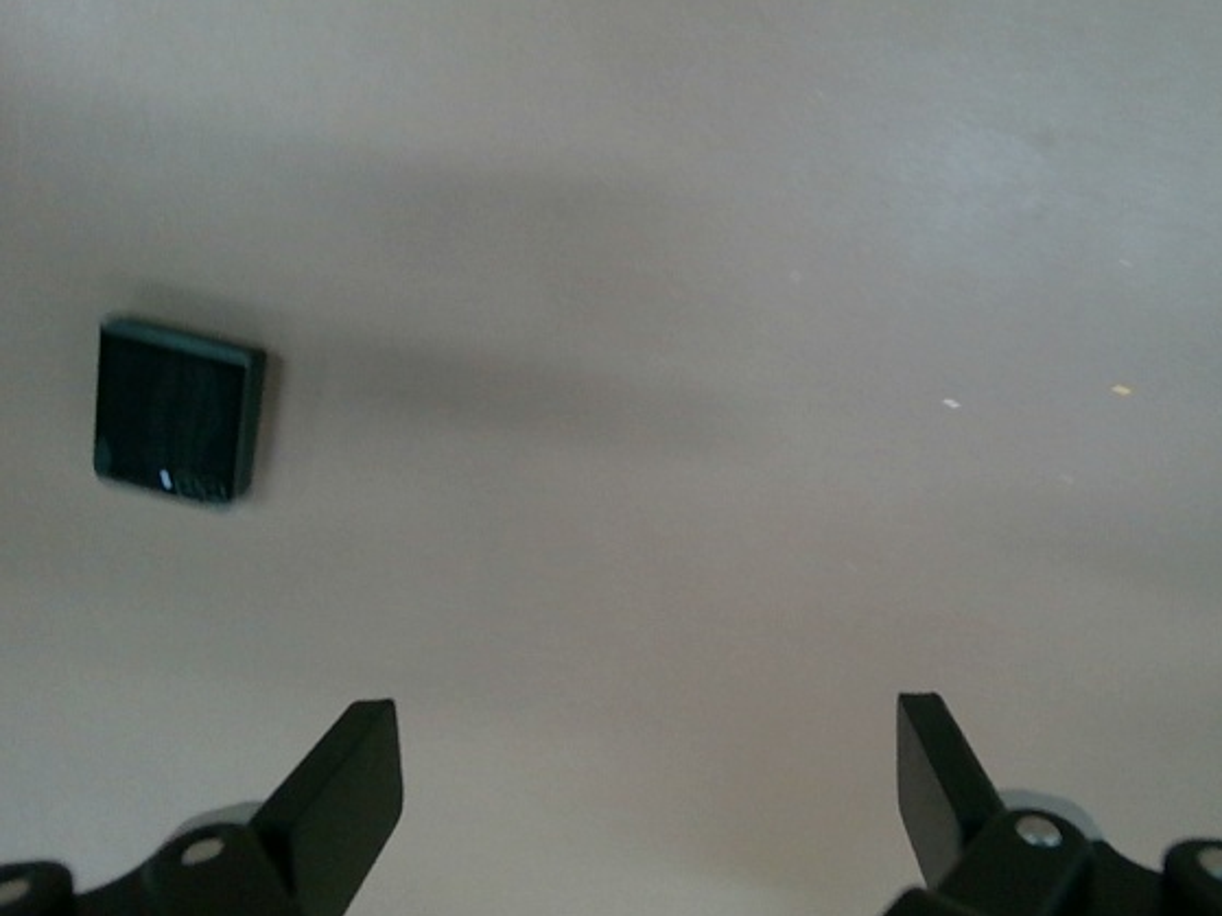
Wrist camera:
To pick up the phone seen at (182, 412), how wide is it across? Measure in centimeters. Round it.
Maybe 8 centimeters.
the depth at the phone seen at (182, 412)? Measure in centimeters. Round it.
Depth: 40 centimeters.
